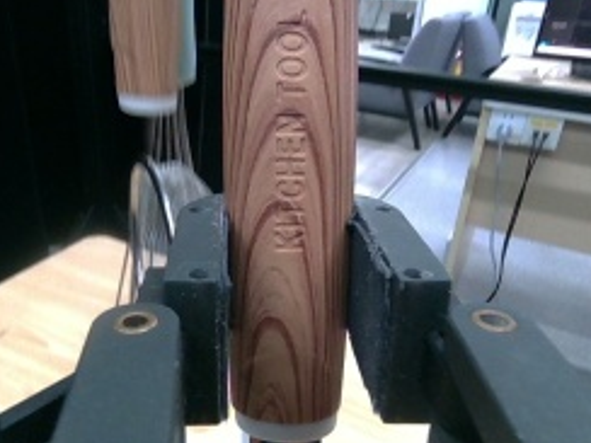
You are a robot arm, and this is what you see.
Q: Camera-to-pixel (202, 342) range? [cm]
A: 7.5
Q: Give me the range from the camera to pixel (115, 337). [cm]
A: 6.5
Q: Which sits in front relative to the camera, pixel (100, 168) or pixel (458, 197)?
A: pixel (100, 168)
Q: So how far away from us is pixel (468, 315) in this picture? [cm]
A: 7.4
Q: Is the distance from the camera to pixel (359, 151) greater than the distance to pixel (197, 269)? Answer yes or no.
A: yes
